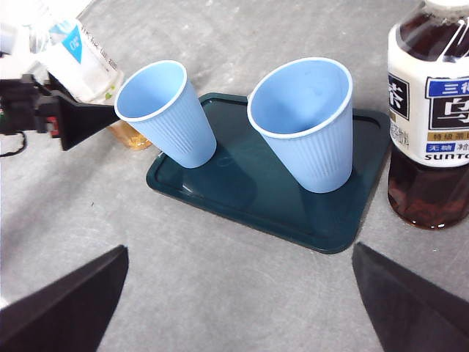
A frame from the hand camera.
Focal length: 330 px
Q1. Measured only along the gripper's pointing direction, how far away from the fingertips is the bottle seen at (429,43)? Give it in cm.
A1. roughly 6.0 centimeters

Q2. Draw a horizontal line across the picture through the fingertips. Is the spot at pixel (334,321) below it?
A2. yes

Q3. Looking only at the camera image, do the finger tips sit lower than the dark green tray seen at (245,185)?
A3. yes

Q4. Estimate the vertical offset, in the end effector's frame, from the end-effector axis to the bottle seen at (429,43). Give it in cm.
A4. up: 7.3 centimeters

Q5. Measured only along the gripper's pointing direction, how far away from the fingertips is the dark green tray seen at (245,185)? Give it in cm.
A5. roughly 23.3 centimeters

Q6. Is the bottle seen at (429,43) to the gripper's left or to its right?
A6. right

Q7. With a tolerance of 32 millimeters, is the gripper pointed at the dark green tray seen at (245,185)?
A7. no

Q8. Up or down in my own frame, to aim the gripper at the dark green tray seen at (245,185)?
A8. down

